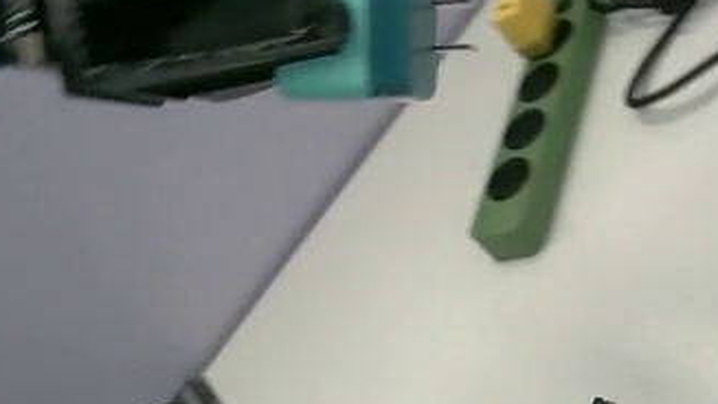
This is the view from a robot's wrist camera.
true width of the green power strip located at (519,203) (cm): 5
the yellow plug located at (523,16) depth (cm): 63
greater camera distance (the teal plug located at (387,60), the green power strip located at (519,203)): green power strip
